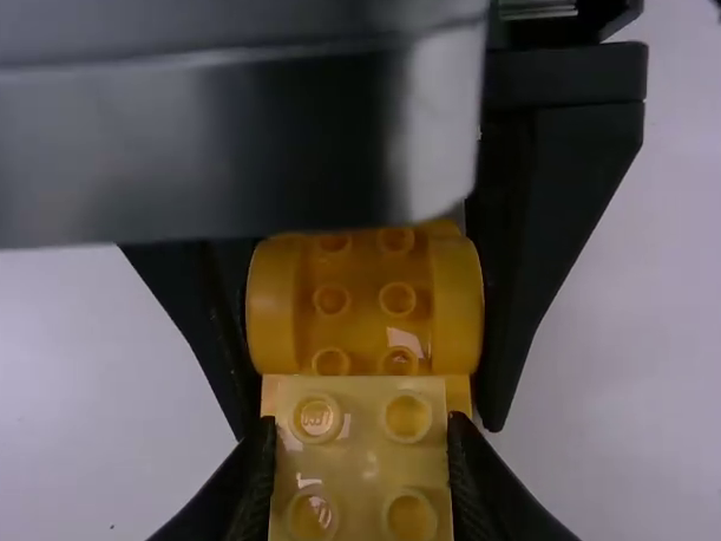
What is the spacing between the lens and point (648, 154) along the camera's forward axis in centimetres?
14.9

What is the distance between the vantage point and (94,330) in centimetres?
14.3

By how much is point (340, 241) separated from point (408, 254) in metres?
0.015

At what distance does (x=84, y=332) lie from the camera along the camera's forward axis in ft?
0.468

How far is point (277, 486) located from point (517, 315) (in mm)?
57

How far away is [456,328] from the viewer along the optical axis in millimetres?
95

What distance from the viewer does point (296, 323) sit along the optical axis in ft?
0.315

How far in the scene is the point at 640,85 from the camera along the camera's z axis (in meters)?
0.072

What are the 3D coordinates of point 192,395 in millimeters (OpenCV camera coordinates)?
(-49, 36, 135)

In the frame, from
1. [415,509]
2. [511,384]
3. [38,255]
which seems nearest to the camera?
[415,509]

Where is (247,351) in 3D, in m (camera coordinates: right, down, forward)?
(-0.026, 0.019, 0.107)

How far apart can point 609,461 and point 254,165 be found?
12.8 cm

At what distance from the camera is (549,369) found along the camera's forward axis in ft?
0.429

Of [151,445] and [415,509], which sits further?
[151,445]

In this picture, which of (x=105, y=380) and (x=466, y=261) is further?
(x=105, y=380)

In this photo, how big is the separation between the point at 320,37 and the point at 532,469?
0.123 meters

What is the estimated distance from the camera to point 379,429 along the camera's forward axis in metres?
0.086

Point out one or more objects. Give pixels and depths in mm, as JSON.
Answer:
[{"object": "pale yellow four-stud block", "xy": [360, 462], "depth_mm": 84}]
